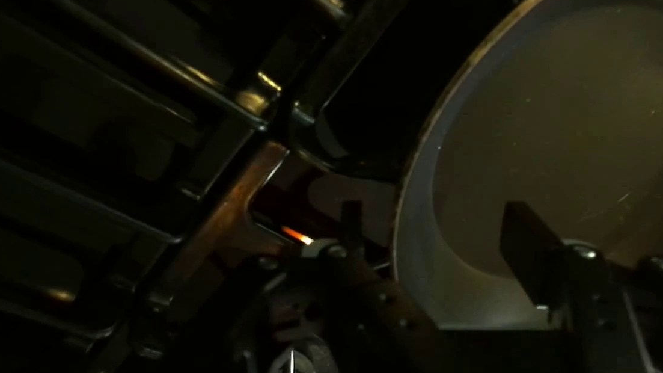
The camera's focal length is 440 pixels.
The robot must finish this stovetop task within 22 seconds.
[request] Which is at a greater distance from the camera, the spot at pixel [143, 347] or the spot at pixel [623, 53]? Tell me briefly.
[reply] Looks like the spot at pixel [143, 347].
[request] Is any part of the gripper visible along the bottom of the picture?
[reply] Yes, it is.
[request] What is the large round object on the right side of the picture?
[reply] A pan
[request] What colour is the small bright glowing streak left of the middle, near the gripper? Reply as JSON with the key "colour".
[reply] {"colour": "orange"}
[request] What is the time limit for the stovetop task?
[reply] The time limit is 22 seconds.
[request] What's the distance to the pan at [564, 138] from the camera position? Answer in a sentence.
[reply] The camera is 194mm from the pan at [564, 138].
